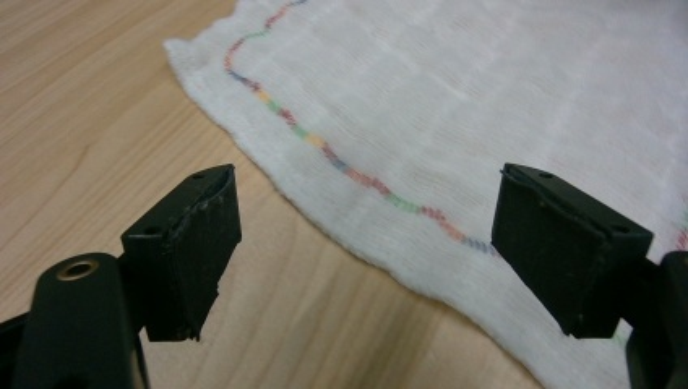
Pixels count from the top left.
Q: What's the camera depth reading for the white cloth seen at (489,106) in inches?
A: 7.1 inches, roughly.
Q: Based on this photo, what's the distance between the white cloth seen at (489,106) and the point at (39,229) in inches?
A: About 8.5 inches.
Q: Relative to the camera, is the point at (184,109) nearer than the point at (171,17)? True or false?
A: True
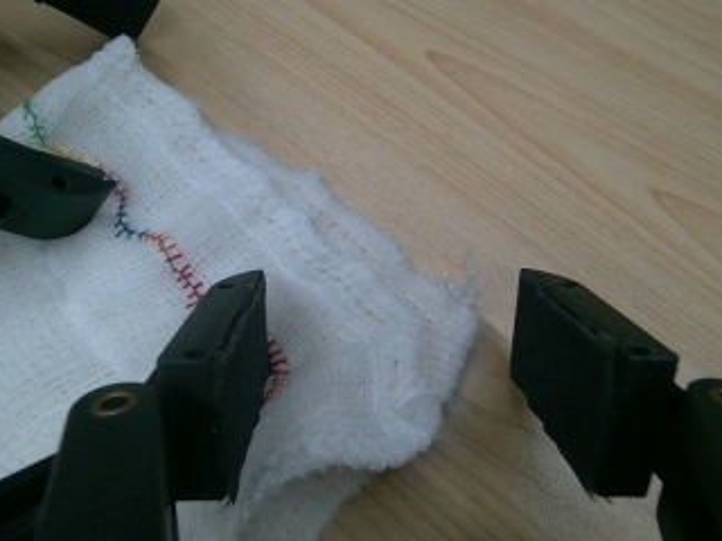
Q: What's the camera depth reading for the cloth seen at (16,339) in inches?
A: 3.5 inches, roughly.
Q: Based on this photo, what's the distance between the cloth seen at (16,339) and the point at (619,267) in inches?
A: About 5.2 inches.
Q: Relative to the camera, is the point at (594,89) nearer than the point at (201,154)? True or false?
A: False
